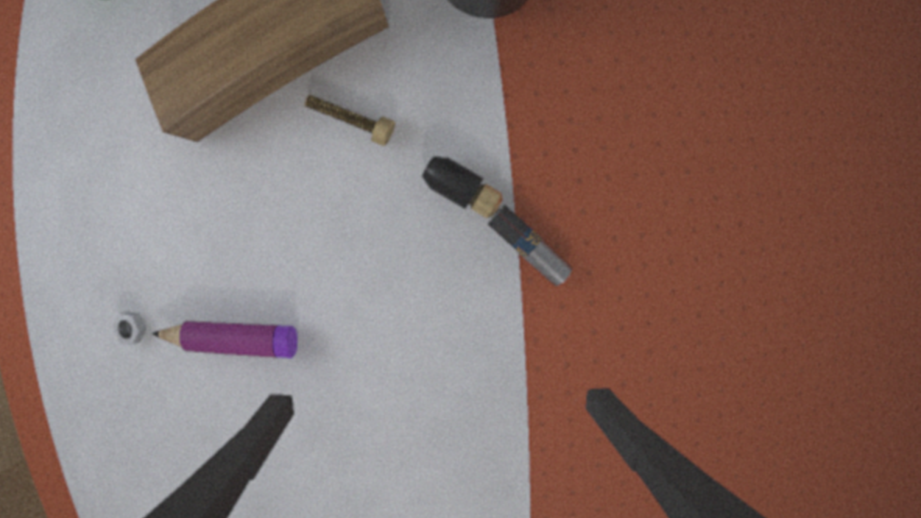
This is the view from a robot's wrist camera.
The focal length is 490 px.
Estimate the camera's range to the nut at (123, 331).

27.9 cm, roughly.

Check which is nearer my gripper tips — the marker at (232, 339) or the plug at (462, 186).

Nearer: the plug

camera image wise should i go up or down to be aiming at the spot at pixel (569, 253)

Shift up, then it points at the spot at pixel (569, 253).

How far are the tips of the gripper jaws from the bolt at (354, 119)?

About 16.8 cm.

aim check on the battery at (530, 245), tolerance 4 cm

No.

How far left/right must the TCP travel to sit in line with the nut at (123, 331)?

Estimate: 20.2 cm to the left.

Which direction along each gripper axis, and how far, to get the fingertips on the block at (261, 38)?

Travel 8.8 cm to the left, 14.7 cm up and 9.4 cm forward.

